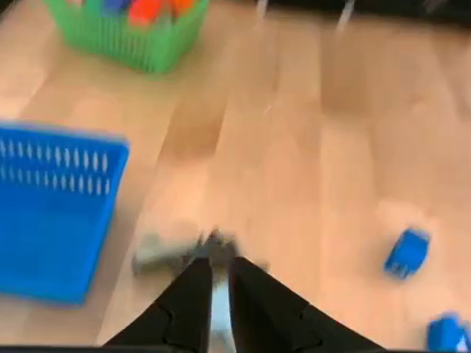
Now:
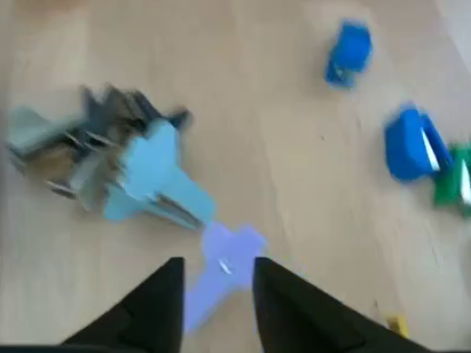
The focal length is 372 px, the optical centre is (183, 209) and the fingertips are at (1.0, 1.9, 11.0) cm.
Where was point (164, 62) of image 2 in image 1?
[260, 221]
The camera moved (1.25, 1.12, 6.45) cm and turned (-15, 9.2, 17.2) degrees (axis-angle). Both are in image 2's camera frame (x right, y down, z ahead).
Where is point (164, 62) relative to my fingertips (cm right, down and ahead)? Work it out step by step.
Match in image 1: (260, 221)
Lens distortion: small
Without the rotation = (260, 221) rotated by (15, -9.2, -17.2) degrees = (187, 109)
Parallax in y = 109 - 62 = 47 px
Pixels from centre = 109 - 209 = -100 px
Depth = (focal length · move down - pixels from centre · move ahead) / parallax = (372 · 1.12 - (-100) · 6.45) / 47 = (416.64 - (-645)) / 47 = 1061.64 / 47 = 22.6 cm
Right of the camera = (x - centre x) · depth / focal length = (164 - 183) · 22.6 / 372 = -1.2 cm
Down from the camera = (y - centre y) · depth / focal length = (62 - 209) · 22.6 / 372 = -8.9 cm
From the fingertips = (right, down, depth) - fingertips = (-1.2, -8.9, 22.6) - (1.0, 1.9, 11.0) = (-2.2, -10.8, 11.6) cm
Would the fingertips close on that exact spot? no
